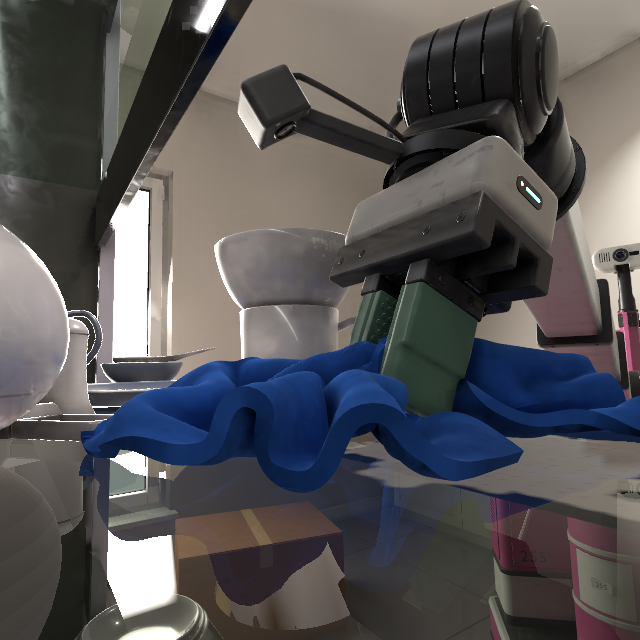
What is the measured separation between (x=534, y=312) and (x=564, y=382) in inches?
12.57

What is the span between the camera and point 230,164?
269.7 centimetres

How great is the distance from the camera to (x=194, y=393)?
0.535 ft

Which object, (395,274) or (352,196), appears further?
(352,196)

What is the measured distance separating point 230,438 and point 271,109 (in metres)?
0.14

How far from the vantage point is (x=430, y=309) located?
0.602 ft

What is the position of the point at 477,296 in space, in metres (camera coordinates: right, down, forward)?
(0.072, -0.011, 0.200)

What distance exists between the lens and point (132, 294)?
396.2 centimetres

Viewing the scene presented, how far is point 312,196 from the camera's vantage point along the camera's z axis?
3022mm

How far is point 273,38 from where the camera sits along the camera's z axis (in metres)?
2.24

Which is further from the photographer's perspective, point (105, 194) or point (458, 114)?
point (105, 194)

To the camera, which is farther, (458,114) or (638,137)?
(638,137)

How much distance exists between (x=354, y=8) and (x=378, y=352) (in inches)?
94.87

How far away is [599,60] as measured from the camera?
2.46 m

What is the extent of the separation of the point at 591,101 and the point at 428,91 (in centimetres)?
293.3

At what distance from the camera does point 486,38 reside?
0.22 metres

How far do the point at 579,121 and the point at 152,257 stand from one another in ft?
8.49

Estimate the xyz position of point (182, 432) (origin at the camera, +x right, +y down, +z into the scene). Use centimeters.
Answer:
(-4.1, 3.3, 12.8)

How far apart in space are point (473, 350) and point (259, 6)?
7.843 feet

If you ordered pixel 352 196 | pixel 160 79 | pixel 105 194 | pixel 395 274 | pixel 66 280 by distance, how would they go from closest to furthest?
1. pixel 395 274
2. pixel 160 79
3. pixel 105 194
4. pixel 66 280
5. pixel 352 196

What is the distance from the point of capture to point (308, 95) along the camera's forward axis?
2.72 m

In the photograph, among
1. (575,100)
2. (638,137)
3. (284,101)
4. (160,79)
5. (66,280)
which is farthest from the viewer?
(575,100)

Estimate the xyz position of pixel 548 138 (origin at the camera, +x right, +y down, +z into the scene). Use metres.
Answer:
(0.137, -0.109, 0.261)
